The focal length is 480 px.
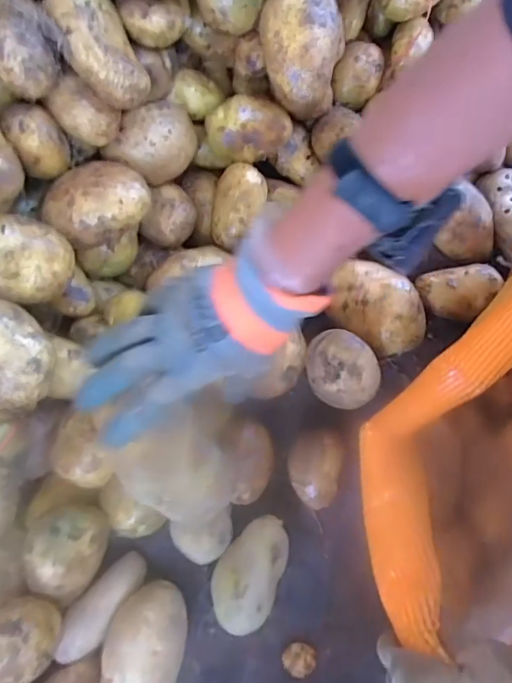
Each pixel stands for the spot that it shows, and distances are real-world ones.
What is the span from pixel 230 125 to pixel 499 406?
39.8 centimetres

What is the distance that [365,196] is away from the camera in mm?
261

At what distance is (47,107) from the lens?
43.7 centimetres

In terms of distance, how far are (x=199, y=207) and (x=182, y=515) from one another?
33.2cm

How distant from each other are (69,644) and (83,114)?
18.17 inches

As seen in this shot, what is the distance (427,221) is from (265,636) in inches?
15.95

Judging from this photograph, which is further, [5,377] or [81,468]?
[81,468]

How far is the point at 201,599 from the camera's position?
508 mm

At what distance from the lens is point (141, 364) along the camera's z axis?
355mm

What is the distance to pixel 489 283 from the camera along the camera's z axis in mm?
495

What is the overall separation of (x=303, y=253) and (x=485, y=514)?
1.067ft

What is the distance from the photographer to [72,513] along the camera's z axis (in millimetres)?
469

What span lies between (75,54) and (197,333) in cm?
27.7

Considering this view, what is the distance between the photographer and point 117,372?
1.206 ft

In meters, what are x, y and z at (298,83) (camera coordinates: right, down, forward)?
(0.044, -0.264, 0.453)

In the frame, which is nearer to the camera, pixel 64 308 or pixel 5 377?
pixel 5 377

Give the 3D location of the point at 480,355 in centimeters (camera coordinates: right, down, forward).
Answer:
(17.4, 1.0, 35.7)

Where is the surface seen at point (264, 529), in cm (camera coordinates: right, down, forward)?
(1.2, 16.9, 48.1)

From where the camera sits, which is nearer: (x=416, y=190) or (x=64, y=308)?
(x=416, y=190)

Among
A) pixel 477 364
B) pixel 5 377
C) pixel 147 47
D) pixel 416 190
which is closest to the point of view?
pixel 416 190

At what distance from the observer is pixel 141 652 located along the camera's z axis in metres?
0.452

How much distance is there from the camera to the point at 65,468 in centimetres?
46.4

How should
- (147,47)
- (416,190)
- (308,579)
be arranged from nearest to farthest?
(416,190), (147,47), (308,579)
